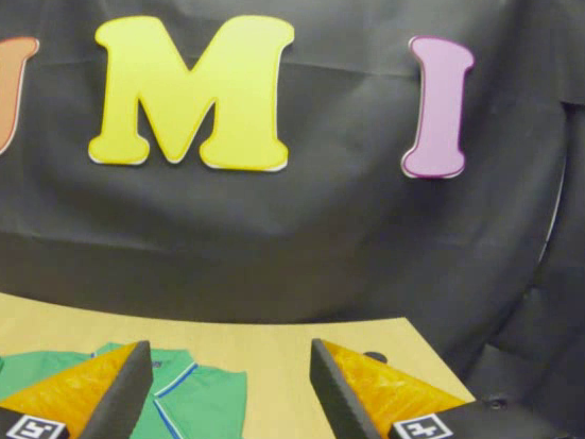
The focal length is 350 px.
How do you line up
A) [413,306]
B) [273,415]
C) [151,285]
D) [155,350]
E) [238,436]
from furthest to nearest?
[413,306], [151,285], [155,350], [273,415], [238,436]

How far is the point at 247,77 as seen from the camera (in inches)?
21.15

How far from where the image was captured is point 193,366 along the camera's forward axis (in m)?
0.508

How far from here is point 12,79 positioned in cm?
43.7

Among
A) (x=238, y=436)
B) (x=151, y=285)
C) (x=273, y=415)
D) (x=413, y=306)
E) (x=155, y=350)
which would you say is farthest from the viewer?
(x=413, y=306)

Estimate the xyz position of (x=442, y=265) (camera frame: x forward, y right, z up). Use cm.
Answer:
(70.3, 33.6, -11.6)

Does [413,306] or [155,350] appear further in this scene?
[413,306]

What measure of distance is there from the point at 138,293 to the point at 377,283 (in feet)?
1.600

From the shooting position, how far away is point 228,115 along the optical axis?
546mm

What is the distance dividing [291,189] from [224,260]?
0.621 feet

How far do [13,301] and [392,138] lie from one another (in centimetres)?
86.5

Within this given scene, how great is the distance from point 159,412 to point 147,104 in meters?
0.565

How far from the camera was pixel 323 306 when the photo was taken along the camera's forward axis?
700 mm

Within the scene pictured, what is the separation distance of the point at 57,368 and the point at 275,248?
0.452 meters

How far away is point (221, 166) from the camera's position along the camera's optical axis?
0.562 meters

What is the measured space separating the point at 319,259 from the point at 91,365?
0.557 m

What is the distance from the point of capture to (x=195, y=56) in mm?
518

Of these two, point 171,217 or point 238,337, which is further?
point 238,337

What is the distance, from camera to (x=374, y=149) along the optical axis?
59.3 cm

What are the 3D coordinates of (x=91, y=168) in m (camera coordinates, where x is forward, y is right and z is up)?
(0.524, -0.353, 0.101)

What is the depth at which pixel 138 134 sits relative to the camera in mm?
530

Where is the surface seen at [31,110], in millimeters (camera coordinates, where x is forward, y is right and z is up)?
(468, -480, 232)

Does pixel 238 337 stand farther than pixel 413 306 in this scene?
No
